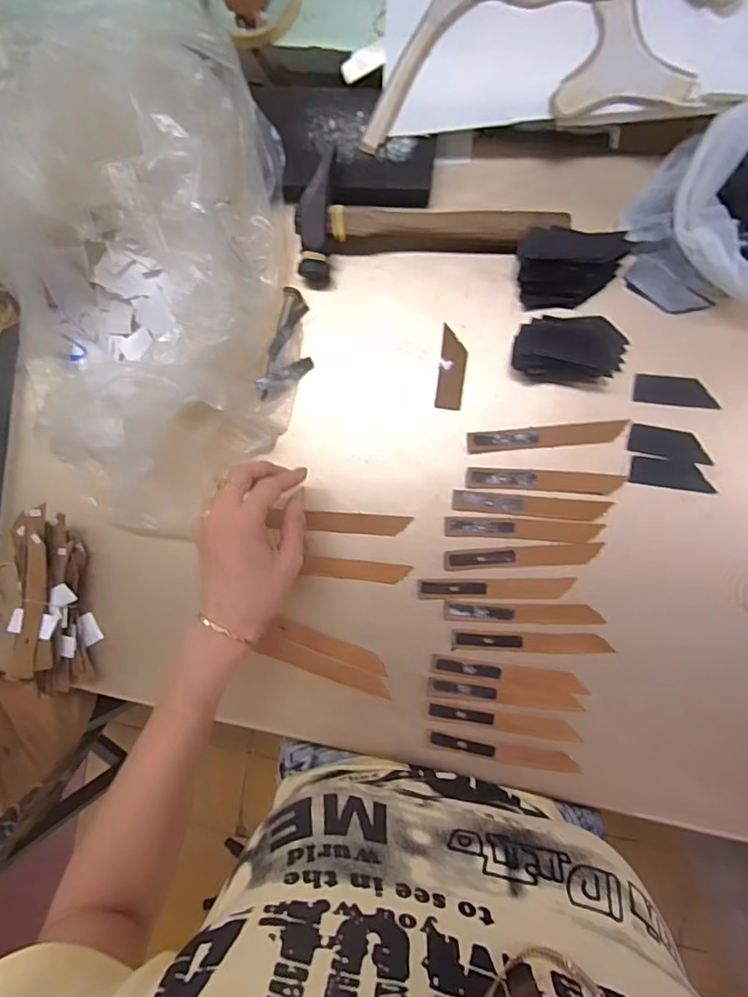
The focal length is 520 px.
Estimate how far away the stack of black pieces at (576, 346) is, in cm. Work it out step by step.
Opposite edges: (511, 348), (627, 349)
Real span ≈ 9.1 cm
Span in pixels = √((627 - 511)² + (349 - 348)²) = 116 px
Distance from the camera = focal length × real span / span in pixels = 520 × 9.1 / 116 = 40.8 cm
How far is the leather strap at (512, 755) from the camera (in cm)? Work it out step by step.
Opposite edges: (428, 741), (578, 765)
Real span ≈ 12.6 cm
Span in pixels = √((578 - 428)² + (765 - 741)²) = 152 px
Distance from the camera = focal length × real span / span in pixels = 520 × 12.6 / 152 = 43.1 cm
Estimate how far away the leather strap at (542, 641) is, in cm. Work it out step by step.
Opposite edges: (451, 641), (609, 644)
Real span ≈ 13.2 cm
Span in pixels = √((609 - 451)² + (644 - 641)²) = 158 px
Distance from the camera = focal length × real span / span in pixels = 520 × 13.2 / 158 = 43.4 cm
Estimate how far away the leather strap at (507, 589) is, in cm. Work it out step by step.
Opposite edges: (418, 591), (571, 588)
Real span ≈ 12.8 cm
Span in pixels = √((571 - 418)² + (591 - 588)²) = 153 px
Distance from the camera = focal length × real span / span in pixels = 520 × 12.8 / 153 = 43.5 cm
